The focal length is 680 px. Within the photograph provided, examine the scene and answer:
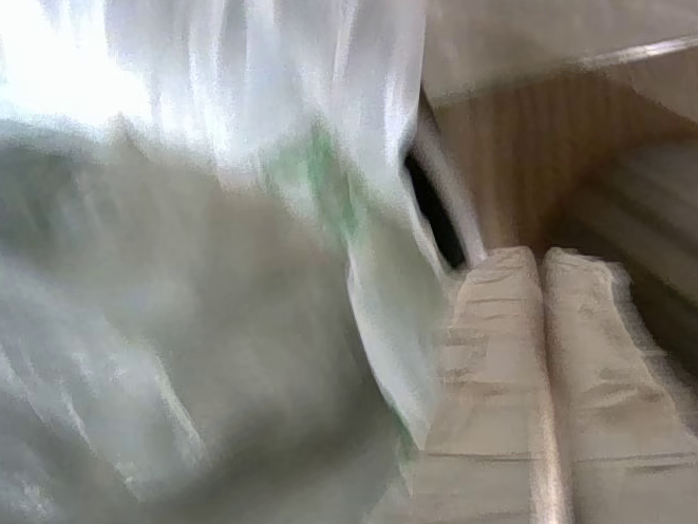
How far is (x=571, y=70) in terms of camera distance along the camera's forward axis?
0.44 metres

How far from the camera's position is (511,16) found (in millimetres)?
435

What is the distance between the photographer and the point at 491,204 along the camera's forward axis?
46.2cm

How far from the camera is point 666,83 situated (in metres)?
0.44

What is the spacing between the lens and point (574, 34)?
1.426ft

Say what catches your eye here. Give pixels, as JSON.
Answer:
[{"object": "trash bag", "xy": [64, 298]}]

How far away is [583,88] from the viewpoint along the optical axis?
44.2cm

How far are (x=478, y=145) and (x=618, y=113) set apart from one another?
0.10m

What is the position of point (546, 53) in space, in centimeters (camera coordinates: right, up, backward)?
(12.9, 13.6, -43.8)

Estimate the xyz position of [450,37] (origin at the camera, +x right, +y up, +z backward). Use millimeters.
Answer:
(65, 142, -439)

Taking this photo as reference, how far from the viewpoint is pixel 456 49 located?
441mm

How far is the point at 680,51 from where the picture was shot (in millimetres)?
434
